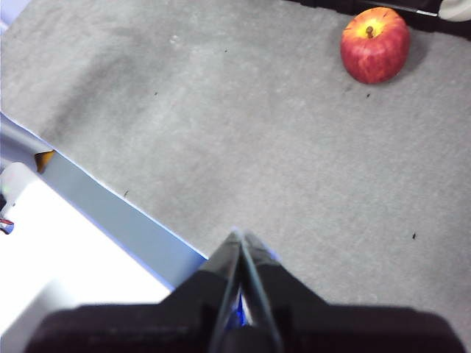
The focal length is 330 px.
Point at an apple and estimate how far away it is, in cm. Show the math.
Location: (375, 42)
Edges: (341, 45), (408, 45)
Apparent size = 408 − 341 = 67 px
True size ≈ 6.7 cm
Depth = focal length × true size / apparent size = 330 × 6.7 / 67 = 33.0 cm
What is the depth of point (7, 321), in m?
0.439
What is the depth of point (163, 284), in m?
0.387
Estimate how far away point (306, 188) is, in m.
0.370
